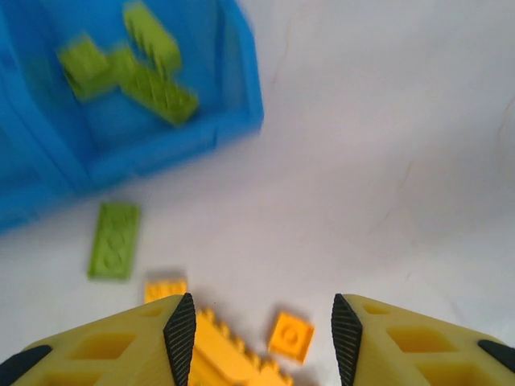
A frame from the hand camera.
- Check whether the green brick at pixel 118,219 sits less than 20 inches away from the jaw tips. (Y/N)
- Y
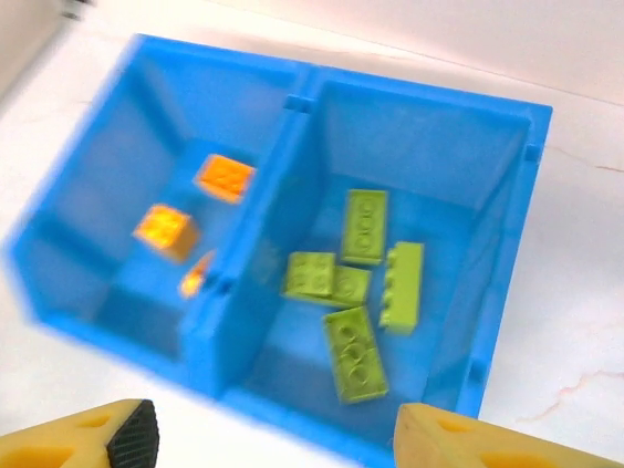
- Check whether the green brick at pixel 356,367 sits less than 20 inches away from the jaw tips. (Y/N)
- Y
